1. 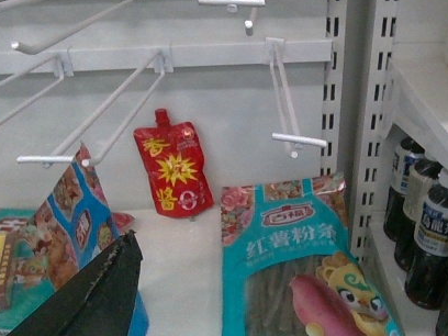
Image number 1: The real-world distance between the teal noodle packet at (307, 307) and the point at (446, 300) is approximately 0.180 metres.
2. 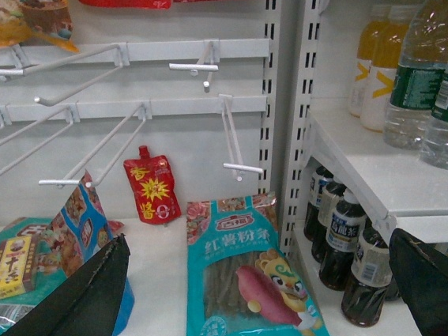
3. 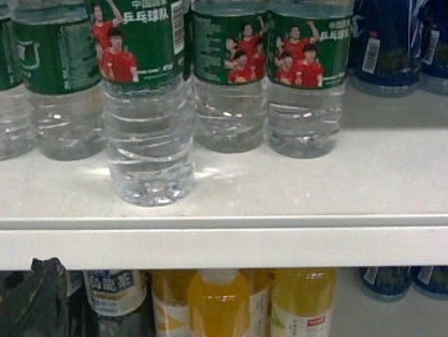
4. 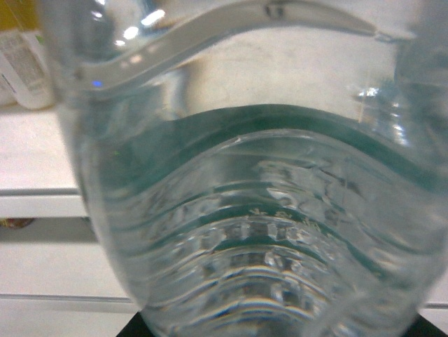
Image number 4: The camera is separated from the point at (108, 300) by 0.502 metres.
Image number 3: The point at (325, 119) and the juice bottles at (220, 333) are 0.238 metres apart.
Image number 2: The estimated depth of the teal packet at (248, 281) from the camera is 0.496 metres.
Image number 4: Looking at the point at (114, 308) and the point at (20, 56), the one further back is the point at (114, 308).
